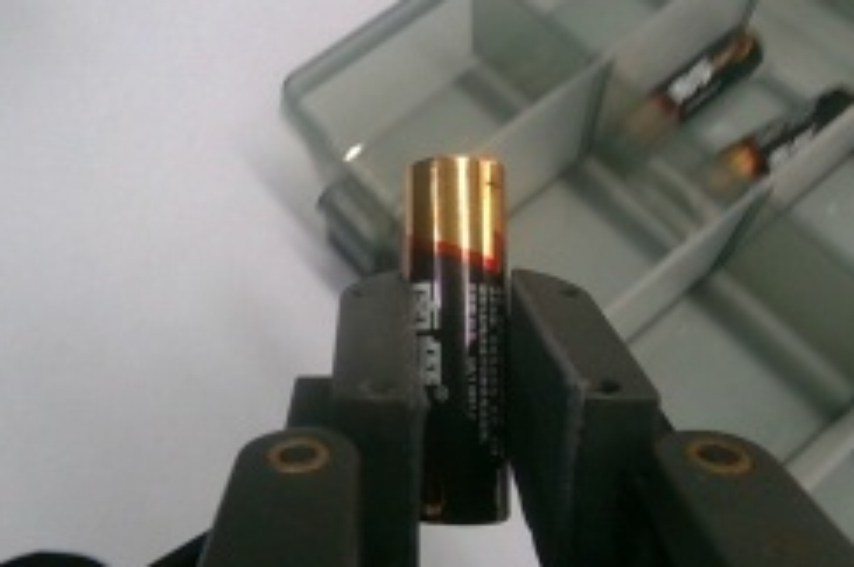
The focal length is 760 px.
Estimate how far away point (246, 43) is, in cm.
25.4
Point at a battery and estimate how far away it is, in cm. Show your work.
Position in the image: (453, 257)
Edge pixels: (455, 159), (455, 523)
Apparent size = 523 - 159 = 364 px
True size ≈ 4.6 cm
Distance = focal length * true size / apparent size = 760 * 4.6 / 364 = 9.6 cm
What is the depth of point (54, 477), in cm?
20.3
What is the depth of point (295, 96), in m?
0.192
